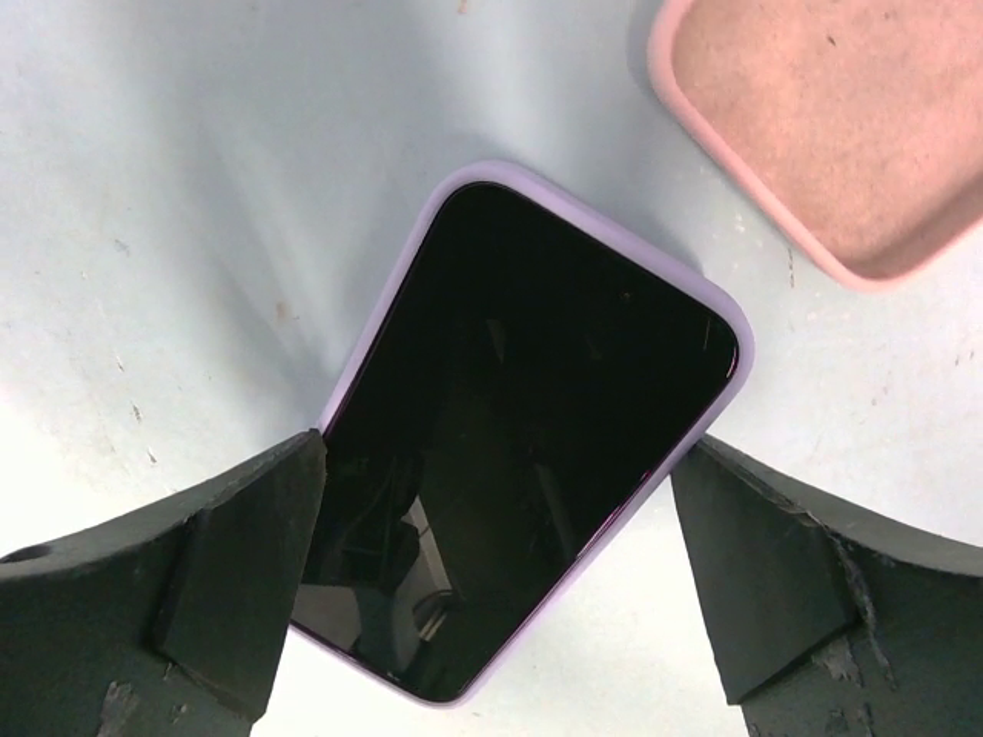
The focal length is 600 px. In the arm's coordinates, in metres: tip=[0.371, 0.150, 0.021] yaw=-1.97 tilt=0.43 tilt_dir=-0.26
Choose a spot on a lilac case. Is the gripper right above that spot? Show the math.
Lilac case: pixel (725, 310)
Spot straight below the gripper: (493, 440)
Error right in the image ≈ 0.051 m
Error up in the image ≈ 0.037 m
Image right, in the arm's axes = (cos(yaw), sin(yaw)) = (cos(-1.97), sin(-1.97)) = (-0.389, -0.921)
Image up, in the arm's axes = (-sin(yaw), cos(yaw)) = (0.921, -0.389)
Move = error right · image right + error up · image up = 0.051 · (-0.389, -0.921) + 0.037 · (0.921, -0.389) = (0.014, -0.061) m
Goal = tip + move = (0.371, 0.150) + (0.014, -0.061) = (0.385, 0.089) m
Distance to move = √(0.014² + (-0.061)²) = 0.063 m
Lined up (within 0.02 m)? 0.063 ≥ 0.02, so no
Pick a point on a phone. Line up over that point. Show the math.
Phone: pixel (522, 447)
Spot straight below the gripper: (493, 440)
Error right in the image ≈ 0.008 m
Error up in the image ≈ 0.001 m
Image right, in the arm's axes = (cos(yaw), sin(yaw)) = (cos(-1.97), sin(-1.97)) = (-0.389, -0.921)
Image up, in the arm's axes = (-sin(yaw), cos(yaw)) = (0.921, -0.389)
Move = error right · image right + error up · image up = 0.008 · (-0.389, -0.921) + 0.001 · (0.921, -0.389) = (-0.002, -0.008) m
Goal = tip + move = (0.371, 0.150) + (-0.002, -0.008) = (0.369, 0.142) m
Distance to move = √((-0.002)² + (-0.008)²) = 0.008 m
Lined up to begin with (within 0.02 m)? 0.008 < 0.02, so yes
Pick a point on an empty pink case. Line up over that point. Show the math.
Empty pink case: pixel (831, 123)
Spot straight below the gripper: (493, 440)
Error right in the image ≈ 0.068 m
Error up in the image ≈ 0.073 m
Image right, in the arm's axes = (cos(yaw), sin(yaw)) = (cos(-1.97), sin(-1.97)) = (-0.389, -0.921)
Image up, in the arm's axes = (-sin(yaw), cos(yaw)) = (0.921, -0.389)
Move = error right · image right + error up · image up = 0.068 · (-0.389, -0.921) + 0.073 · (0.921, -0.389) = (0.041, -0.091) m
Goal = tip + move = (0.371, 0.150) + (0.041, -0.091) = (0.412, 0.059) m
Distance to move = √(0.041² + (-0.091)²) = 0.100 m
Lined up to begin with (within 0.02 m)? 0.100 ≥ 0.02, so no
